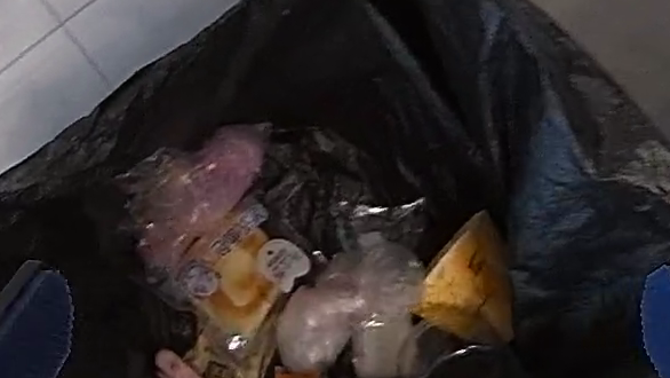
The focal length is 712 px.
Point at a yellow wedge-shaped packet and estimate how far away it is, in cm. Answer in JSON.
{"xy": [464, 275], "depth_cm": 49.1}
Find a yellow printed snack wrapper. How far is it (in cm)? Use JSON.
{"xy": [236, 275], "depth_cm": 48.0}
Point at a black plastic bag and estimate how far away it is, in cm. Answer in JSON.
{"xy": [539, 92], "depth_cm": 39.2}
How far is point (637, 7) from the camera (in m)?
0.67
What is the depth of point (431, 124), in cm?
48.9
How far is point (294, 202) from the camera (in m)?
0.53
